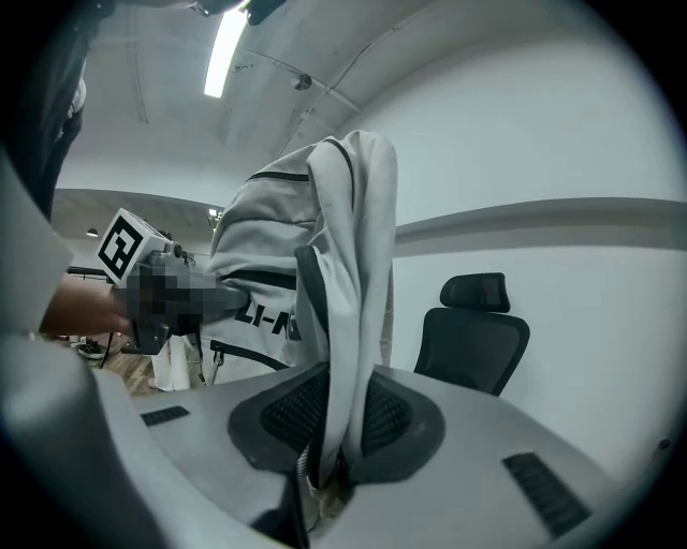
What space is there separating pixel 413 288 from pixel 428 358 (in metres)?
0.400

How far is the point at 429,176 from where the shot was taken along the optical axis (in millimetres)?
727

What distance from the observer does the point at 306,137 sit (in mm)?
1426

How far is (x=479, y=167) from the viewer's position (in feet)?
1.724

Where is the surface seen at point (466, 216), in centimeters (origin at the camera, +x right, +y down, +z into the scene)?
(57.2, -27.6, 63.2)

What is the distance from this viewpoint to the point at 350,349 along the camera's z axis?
3.43 inches

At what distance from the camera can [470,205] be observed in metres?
0.573

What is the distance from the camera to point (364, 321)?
0.308 ft

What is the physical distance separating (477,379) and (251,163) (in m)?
2.914

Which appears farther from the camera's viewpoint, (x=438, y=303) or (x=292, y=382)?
(x=438, y=303)

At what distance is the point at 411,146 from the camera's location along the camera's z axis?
81.5 cm

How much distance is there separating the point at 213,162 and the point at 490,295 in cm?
277.3

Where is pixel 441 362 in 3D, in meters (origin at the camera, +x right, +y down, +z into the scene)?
(0.471, 0.429, 0.661)

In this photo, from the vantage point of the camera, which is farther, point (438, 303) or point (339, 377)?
point (438, 303)

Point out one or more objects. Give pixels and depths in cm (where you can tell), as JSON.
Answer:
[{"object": "chair", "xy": [472, 344], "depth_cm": 55.7}, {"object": "bag", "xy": [273, 279]}]

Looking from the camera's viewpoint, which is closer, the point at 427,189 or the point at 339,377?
the point at 339,377

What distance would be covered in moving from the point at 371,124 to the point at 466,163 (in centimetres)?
98.2

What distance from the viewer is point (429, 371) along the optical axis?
699 mm
